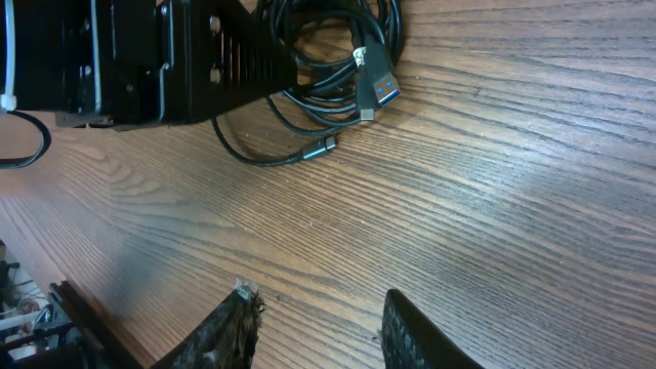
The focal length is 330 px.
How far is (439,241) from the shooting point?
0.198m

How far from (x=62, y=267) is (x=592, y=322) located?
0.626 meters

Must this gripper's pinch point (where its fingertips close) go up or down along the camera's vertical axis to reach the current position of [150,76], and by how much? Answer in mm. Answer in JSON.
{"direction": "up", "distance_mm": 77}

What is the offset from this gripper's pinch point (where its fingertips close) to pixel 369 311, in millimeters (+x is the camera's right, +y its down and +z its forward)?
(30, 51, 127)

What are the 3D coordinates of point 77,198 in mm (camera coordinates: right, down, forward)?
(-354, 22, 471)

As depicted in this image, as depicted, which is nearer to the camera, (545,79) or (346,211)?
(545,79)

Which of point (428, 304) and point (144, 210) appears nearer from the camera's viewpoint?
point (428, 304)

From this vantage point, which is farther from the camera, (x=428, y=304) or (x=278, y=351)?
(x=278, y=351)

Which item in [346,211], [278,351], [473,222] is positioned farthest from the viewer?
[278,351]

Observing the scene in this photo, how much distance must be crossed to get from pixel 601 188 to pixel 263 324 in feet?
0.801

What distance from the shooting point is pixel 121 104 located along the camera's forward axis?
0.119 metres

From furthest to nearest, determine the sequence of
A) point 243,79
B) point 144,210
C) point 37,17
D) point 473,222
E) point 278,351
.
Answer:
1. point 144,210
2. point 278,351
3. point 473,222
4. point 243,79
5. point 37,17

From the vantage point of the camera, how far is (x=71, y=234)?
1.572 ft

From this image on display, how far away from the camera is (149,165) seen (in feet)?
1.213

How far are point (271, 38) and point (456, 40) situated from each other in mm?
108

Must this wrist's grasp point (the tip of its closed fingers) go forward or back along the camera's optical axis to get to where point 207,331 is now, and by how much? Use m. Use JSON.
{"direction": "back", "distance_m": 0.028}

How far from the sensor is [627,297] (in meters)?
0.151

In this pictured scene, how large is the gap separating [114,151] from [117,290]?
0.566 ft

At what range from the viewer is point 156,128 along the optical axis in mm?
363

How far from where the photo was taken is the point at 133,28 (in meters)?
0.121

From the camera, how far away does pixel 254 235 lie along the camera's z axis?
11.04 inches

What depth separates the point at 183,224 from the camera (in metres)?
0.334

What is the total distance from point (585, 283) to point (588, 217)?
0.032 m

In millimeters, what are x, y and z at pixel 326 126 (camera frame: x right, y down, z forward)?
(1, -40, 239)

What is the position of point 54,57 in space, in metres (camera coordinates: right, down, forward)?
(-0.101, -0.047, 0.123)

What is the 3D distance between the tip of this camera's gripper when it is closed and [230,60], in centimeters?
11.4

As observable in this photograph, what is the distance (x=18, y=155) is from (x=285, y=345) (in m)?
0.653
